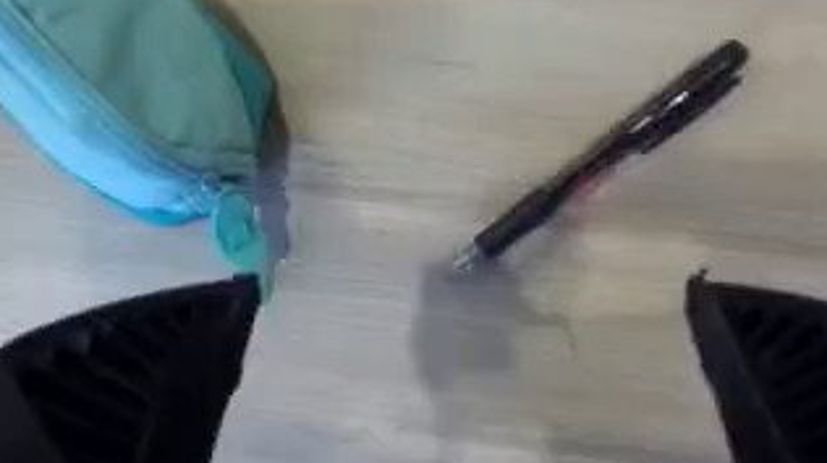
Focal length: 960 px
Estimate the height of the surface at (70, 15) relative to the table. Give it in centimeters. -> 8.2
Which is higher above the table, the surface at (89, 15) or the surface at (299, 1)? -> surface at (89, 15)
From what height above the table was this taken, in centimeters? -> 38.3
